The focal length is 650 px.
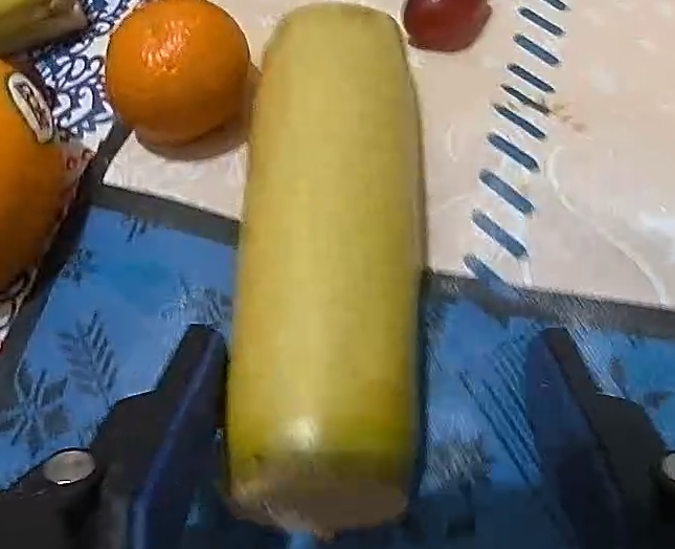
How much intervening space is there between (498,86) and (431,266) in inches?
2.08

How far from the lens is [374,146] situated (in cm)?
12.5

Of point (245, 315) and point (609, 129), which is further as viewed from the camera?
point (609, 129)

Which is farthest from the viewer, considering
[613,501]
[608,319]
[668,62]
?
[668,62]

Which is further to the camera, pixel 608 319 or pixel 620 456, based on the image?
pixel 608 319

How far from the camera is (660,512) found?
0.235 ft

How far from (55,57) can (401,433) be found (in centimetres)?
15.7

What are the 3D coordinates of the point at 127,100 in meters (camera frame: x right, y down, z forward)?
(-0.050, -0.040, 0.144)

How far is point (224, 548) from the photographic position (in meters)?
0.12

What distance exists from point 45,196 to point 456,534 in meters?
0.12

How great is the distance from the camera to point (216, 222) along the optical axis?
14.9 cm

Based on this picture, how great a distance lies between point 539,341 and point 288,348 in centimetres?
4.3

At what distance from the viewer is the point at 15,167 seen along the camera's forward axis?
129 millimetres

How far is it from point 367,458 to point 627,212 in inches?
3.24

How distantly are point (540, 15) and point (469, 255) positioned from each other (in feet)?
0.25

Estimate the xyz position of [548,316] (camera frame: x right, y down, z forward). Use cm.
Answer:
(4.5, 1.0, 13.3)

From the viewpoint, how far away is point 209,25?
0.461ft

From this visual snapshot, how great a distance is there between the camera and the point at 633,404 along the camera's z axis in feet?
0.29

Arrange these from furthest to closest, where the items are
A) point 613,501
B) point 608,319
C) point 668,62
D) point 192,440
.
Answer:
point 668,62
point 608,319
point 192,440
point 613,501

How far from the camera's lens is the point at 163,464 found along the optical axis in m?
0.09

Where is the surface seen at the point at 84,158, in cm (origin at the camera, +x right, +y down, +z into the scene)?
(-6.8, -2.9, 16.2)

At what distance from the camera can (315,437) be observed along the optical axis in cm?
10.2

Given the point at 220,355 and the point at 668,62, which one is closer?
the point at 220,355
